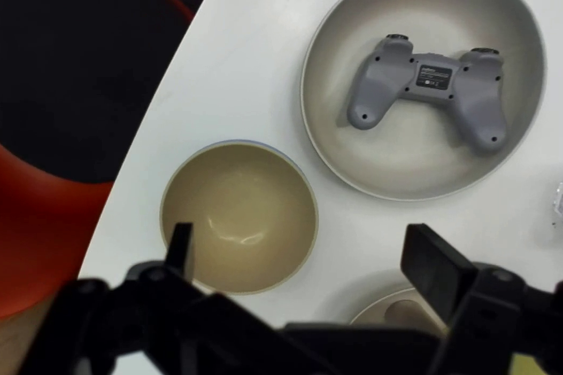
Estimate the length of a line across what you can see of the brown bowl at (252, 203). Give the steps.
Physical size ≈ 14.7 cm
Edges: (190, 157), (291, 276)
Size in pixels = √((291 - 190)² + (276 - 157)²) = 156 px
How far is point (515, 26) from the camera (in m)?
0.36
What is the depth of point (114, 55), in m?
0.76
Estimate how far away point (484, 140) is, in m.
0.36
